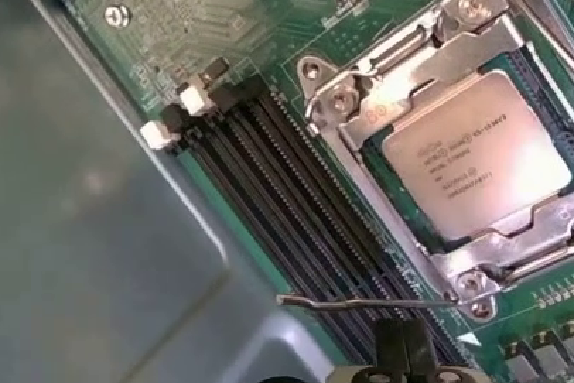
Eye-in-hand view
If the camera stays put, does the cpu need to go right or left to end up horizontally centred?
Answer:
Left.
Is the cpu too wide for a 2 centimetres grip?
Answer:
Yes.
